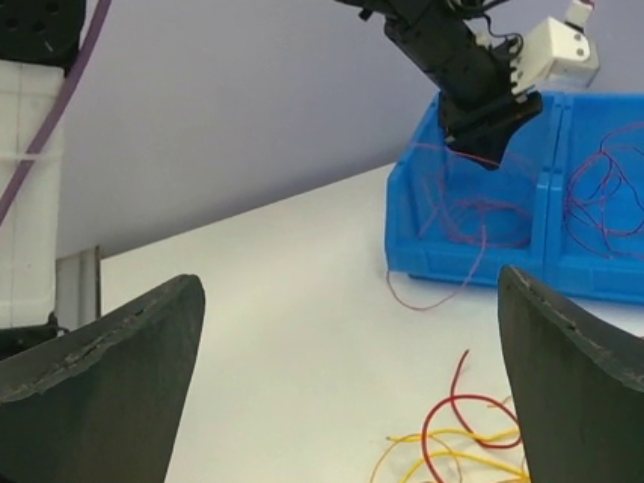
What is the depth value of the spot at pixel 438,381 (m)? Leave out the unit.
0.508
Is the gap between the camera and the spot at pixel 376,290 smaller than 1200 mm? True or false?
True
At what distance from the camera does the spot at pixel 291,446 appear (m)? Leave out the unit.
0.486
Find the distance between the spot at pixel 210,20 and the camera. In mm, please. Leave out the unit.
670
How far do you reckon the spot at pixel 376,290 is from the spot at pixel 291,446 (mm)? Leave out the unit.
189
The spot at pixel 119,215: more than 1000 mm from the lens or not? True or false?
False
